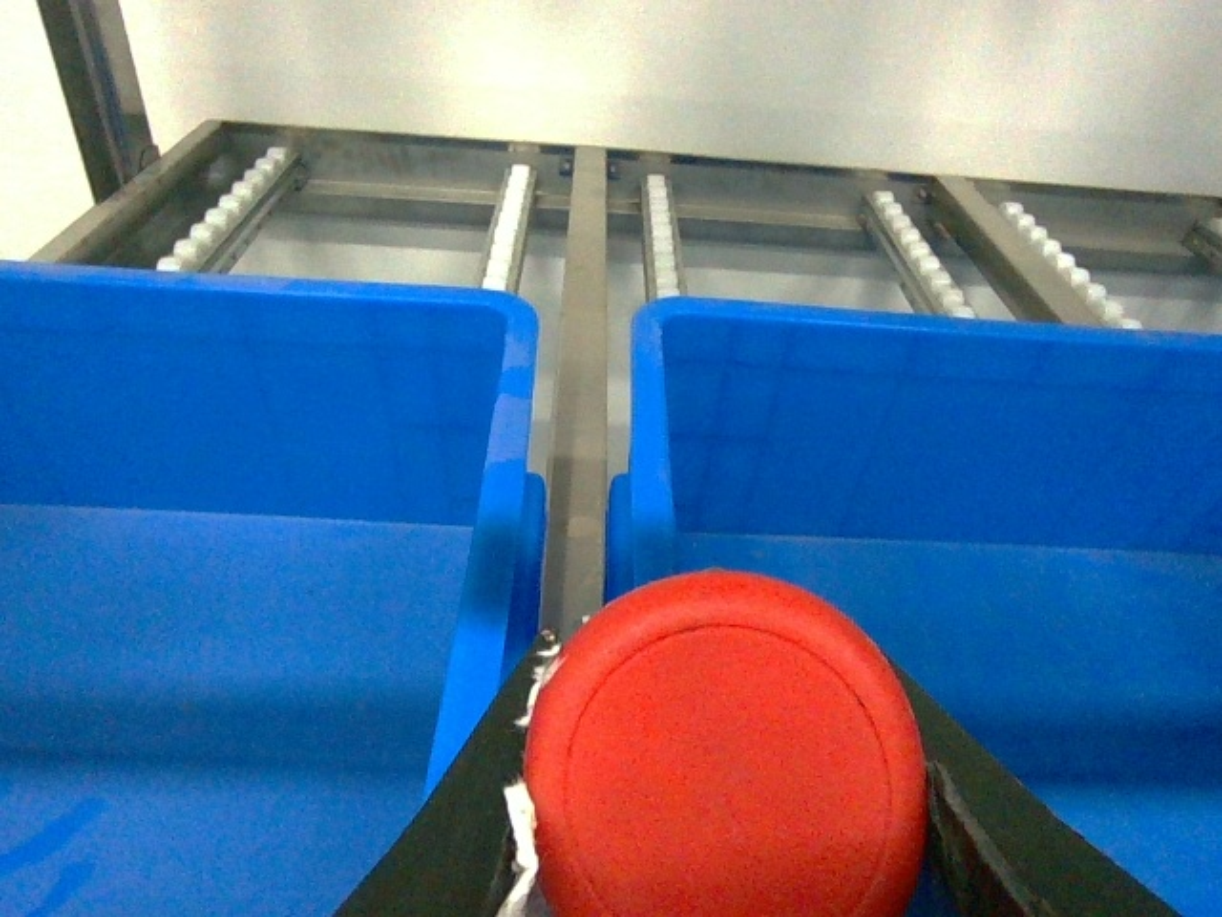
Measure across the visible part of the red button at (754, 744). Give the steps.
True size ≈ 3.6 cm
Edges: (526, 744), (921, 744)
Size in the image = 921 - 526 = 395 px
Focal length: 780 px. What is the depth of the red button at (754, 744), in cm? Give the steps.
Distance from the camera = focal length · true size / size in the image = 780 · 3.6 / 395 = 7.1 cm
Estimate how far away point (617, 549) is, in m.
0.29
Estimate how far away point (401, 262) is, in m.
0.98
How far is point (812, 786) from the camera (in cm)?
6.7
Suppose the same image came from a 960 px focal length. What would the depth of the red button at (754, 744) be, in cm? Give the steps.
Distance from the camera = focal length · true size / size in the image = 960 · 3.6 / 395 = 8.7 cm
